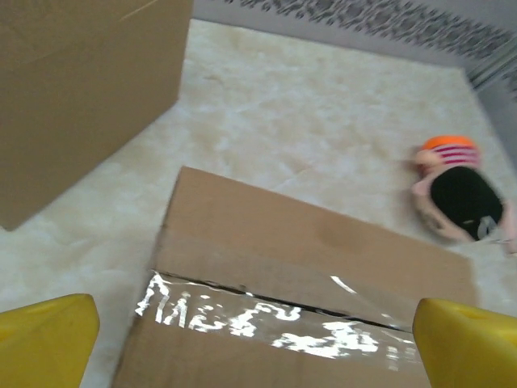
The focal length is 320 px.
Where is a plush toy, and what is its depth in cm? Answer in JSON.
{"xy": [458, 204], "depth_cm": 41.0}
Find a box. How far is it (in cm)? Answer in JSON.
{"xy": [90, 69], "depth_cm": 22.4}
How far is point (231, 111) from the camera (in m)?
0.433
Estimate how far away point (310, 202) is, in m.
0.418
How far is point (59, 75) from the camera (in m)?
0.205
